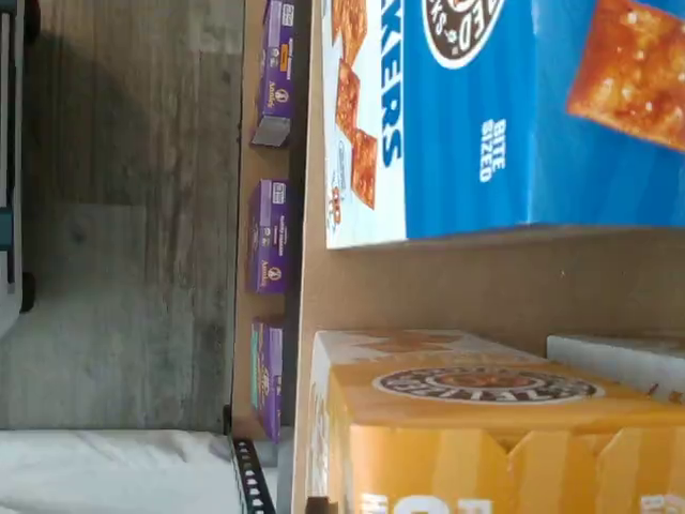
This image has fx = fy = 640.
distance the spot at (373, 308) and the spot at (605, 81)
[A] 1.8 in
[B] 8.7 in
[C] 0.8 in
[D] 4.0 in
B
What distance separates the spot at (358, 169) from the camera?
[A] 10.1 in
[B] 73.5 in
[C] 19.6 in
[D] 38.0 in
A
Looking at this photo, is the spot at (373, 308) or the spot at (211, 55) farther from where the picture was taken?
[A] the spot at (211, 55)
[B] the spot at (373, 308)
A
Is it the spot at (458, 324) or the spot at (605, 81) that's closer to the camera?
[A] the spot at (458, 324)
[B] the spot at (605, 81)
B
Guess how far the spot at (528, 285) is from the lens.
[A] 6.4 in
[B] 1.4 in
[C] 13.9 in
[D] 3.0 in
C
